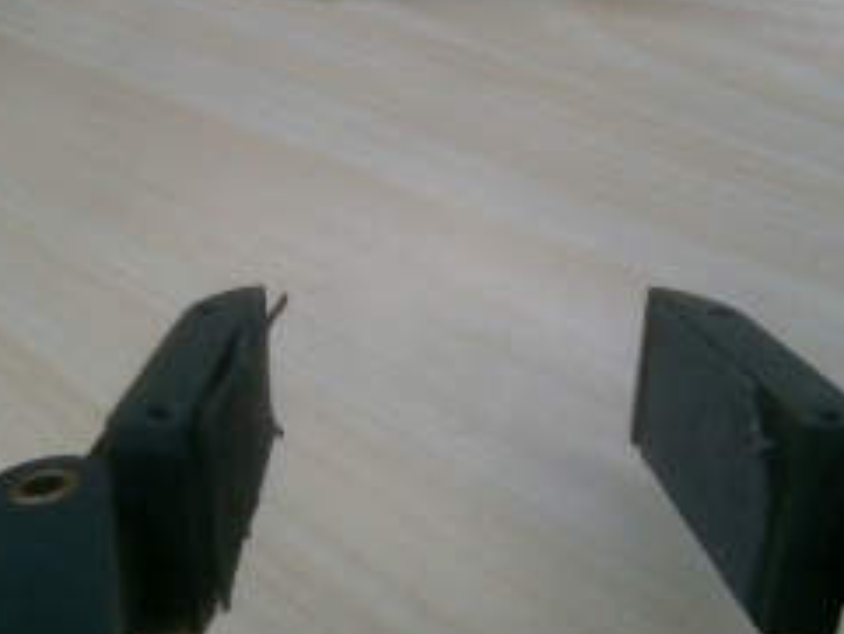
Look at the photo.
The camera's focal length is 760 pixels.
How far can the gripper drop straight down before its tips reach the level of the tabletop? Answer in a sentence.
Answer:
To bring its tips level with the tabletop, the hand must descend 46 mm.
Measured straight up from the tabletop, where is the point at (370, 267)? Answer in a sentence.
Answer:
Measured up from the tabletop, the point at (370, 267) is at 0 mm.
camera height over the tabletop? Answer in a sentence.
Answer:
The camera is 147 mm above the tabletop.
